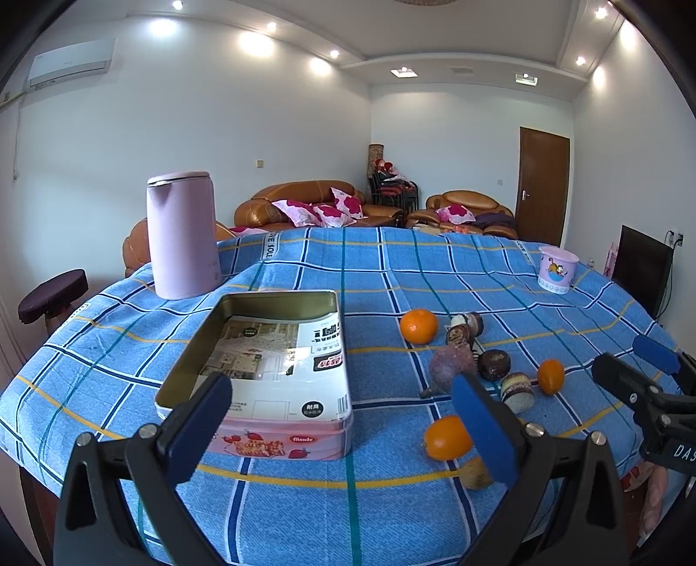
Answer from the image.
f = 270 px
Measured from the camera, the open pink tin seen at (283, 439) is 15.7 cm away.
The purple passion fruit seen at (494, 365) has a depth from the camera of 23.3 cm.
The camera is separated from the pink kettle seen at (181, 235) by 36.9 cm.
Between the small yellowish fruit seen at (477, 473) and the point at (537, 210), the one lying at greater depth is the point at (537, 210).
Measured from the camera, the closer of the point at (293, 236) and the point at (128, 221) is the point at (293, 236).
Of the pair the point at (301, 235) and the point at (311, 153), the one farther out is the point at (311, 153).
From the camera, the point at (306, 131) is more distant than the point at (229, 112) by 92.5 cm.
A straight line from the open pink tin seen at (283, 439) to the small yellowish fruit seen at (477, 473) would be 13.5 cm long.
